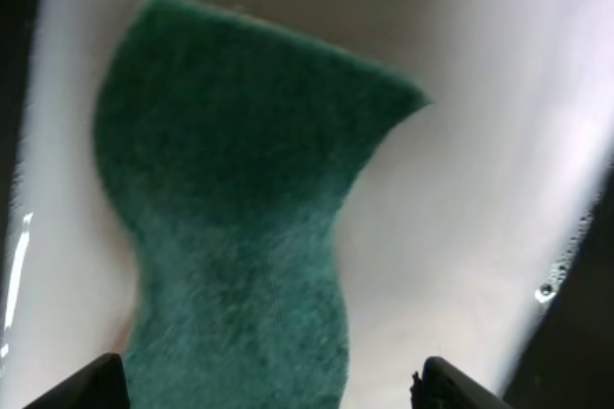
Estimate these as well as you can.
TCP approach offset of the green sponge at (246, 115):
1 in.
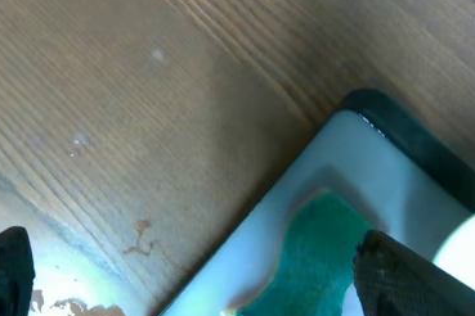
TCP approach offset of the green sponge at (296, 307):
5 in.
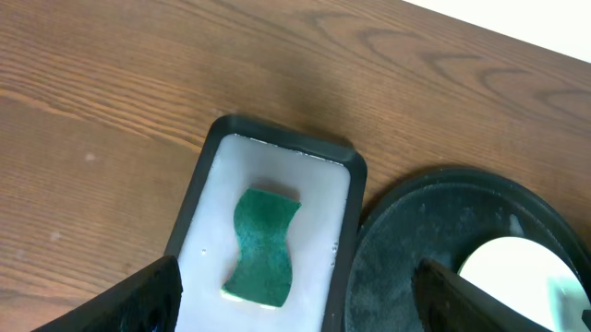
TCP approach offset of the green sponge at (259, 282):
6 in.
